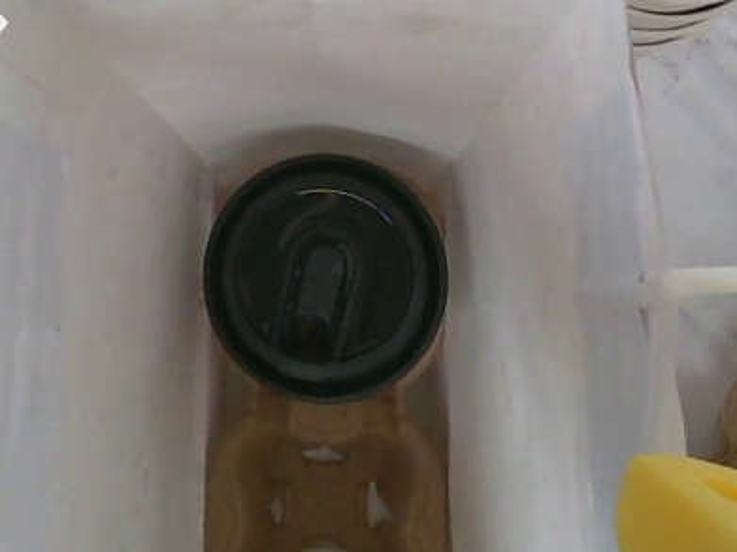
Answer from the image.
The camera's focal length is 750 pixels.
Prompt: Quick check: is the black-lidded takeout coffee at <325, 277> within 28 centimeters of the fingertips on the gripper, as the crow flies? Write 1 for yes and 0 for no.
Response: 1

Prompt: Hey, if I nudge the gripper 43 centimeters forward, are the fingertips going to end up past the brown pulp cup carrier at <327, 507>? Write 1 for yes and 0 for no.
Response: 1

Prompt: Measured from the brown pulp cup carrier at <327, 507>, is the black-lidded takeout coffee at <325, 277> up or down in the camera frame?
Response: up

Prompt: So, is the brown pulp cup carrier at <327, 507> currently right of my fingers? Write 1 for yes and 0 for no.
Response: 1

